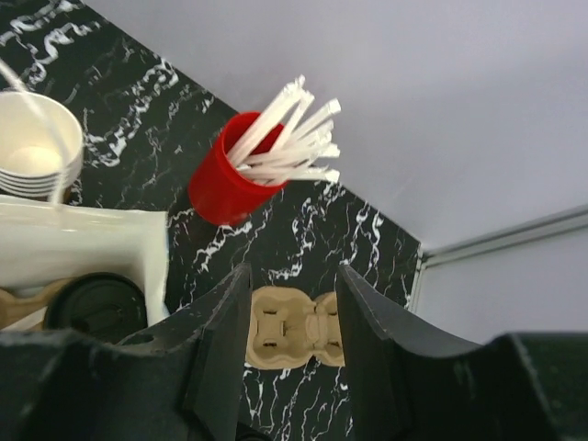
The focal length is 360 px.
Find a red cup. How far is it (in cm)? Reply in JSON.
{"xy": [223, 197], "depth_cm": 47.2}
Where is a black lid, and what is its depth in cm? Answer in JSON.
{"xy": [101, 305], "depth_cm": 32.5}
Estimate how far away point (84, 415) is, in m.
0.039
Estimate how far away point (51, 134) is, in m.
0.366
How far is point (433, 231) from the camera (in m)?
0.734
